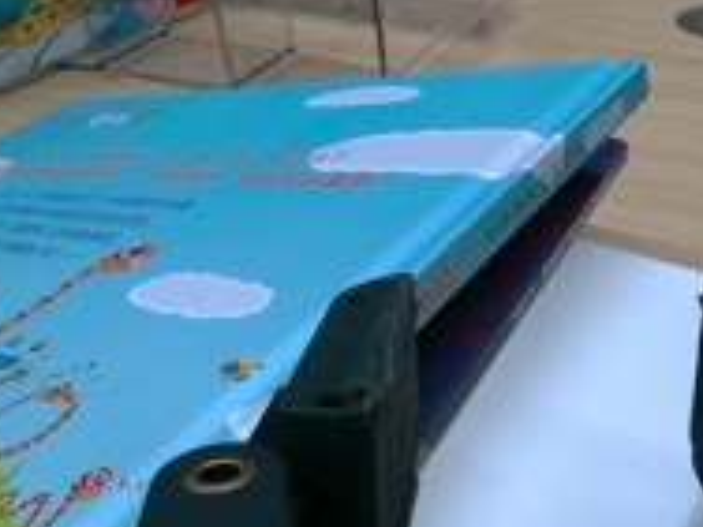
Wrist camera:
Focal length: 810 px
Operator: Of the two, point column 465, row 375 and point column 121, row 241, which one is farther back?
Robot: Point column 121, row 241.
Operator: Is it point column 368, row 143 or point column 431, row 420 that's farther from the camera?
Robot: Point column 368, row 143.
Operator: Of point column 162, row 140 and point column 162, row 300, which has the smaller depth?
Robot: Point column 162, row 300.
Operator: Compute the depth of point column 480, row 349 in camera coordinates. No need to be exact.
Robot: 168 millimetres.
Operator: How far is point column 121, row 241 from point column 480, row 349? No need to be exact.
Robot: 89 millimetres.
